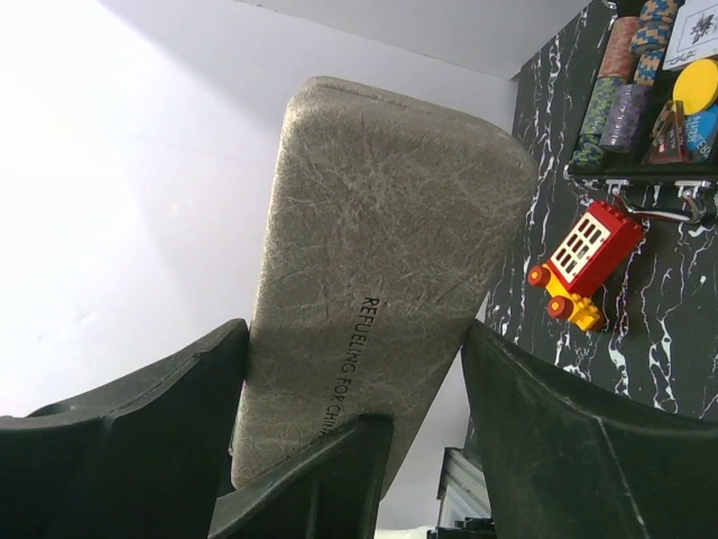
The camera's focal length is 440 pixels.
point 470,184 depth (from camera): 10.8 cm
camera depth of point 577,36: 68.0 cm
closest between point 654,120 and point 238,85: point 654,120
